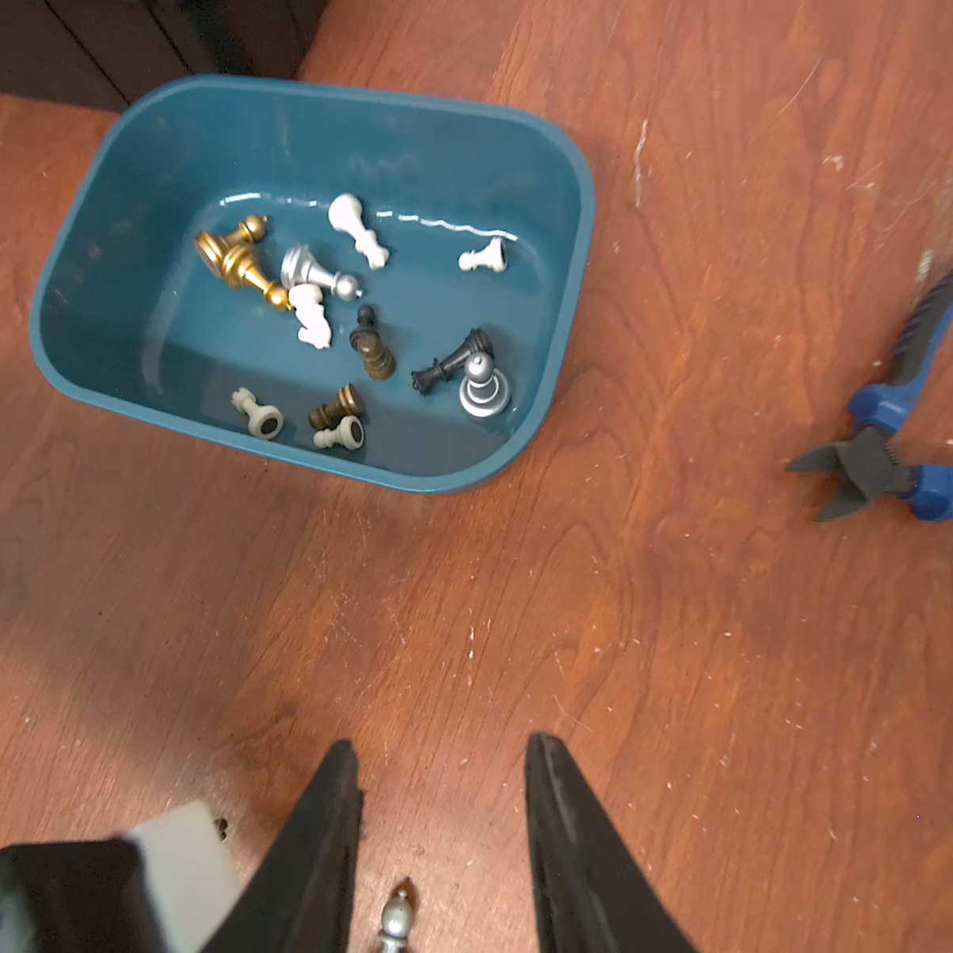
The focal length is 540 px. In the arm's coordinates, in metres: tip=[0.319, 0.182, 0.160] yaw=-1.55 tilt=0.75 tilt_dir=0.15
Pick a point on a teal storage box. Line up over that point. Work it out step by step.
Teal storage box: at (150, 339)
Where the gripper would land: (496, 690)
Offset right in the image ≈ -0.194 m
Offset up in the image ≈ 0.172 m
Image right, in the arm's axes = (cos(yaw), sin(yaw)) = (cos(-1.55), sin(-1.55)) = (0.021, -1.000)
Image up, in the arm's axes = (-sin(yaw), cos(yaw)) = (1.000, 0.021)
Move = offset right · image right + offset up · image up = -0.194 · (0.021, -1.000) + 0.172 · (1.000, 0.021) = (0.168, 0.198) m
Goal = tip + move = (0.319, 0.182) + (0.168, 0.198) = (0.487, 0.380) m
Length of the move = √(0.168² + 0.198²) = 0.260 m
Lined up before the move (within 0.02 m)? 0.260 ≥ 0.02, so no
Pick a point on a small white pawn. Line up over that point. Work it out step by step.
Small white pawn: at (266, 418)
Where the gripper would land: (496, 690)
Offset right in the image ≈ -0.118 m
Offset up in the image ≈ 0.123 m
Image right, in the arm's axes = (cos(yaw), sin(yaw)) = (cos(-1.55), sin(-1.55)) = (0.021, -1.000)
Image up, in the arm's axes = (-sin(yaw), cos(yaw)) = (1.000, 0.021)
Move = offset right · image right + offset up · image up = -0.118 · (0.021, -1.000) + 0.123 · (1.000, 0.021) = (0.121, 0.121) m
Goal = tip + move = (0.319, 0.182) + (0.121, 0.121) = (0.440, 0.303) m
Length of the move = √(0.121² + 0.121²) = 0.171 m
Lined up before the move (within 0.02 m)? 0.171 ≥ 0.02, so no
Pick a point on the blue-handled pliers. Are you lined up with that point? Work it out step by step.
Blue-handled pliers: at (939, 491)
Where the gripper would land: (496, 690)
Offset right in the image ≈ 0.177 m
Offset up in the image ≈ 0.074 m
Image right, in the arm's axes = (cos(yaw), sin(yaw)) = (cos(-1.55), sin(-1.55)) = (0.021, -1.000)
Image up, in the arm's axes = (-sin(yaw), cos(yaw)) = (1.000, 0.021)
Move = offset right · image right + offset up · image up = 0.177 · (0.021, -1.000) + 0.074 · (1.000, 0.021) = (0.078, -0.175) m
Goal = tip + move = (0.319, 0.182) + (0.078, -0.175) = (0.397, 0.007) m
Length of the move = √(0.078² + (-0.175)²) = 0.192 m
Lined up (within 0.02 m)? 0.192 ≥ 0.02, so no
